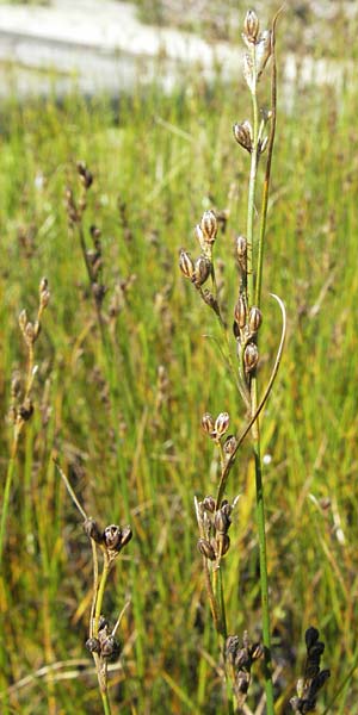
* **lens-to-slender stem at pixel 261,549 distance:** 15.3 centimeters
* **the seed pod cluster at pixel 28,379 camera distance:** 17.9 centimeters
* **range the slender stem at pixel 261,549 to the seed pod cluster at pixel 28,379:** 4.4 centimeters
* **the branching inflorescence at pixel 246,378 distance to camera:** 14.7 centimeters
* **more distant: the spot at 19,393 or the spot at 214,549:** the spot at 19,393
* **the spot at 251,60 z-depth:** 14.9 centimeters
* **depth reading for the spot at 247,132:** 14.9 centimeters
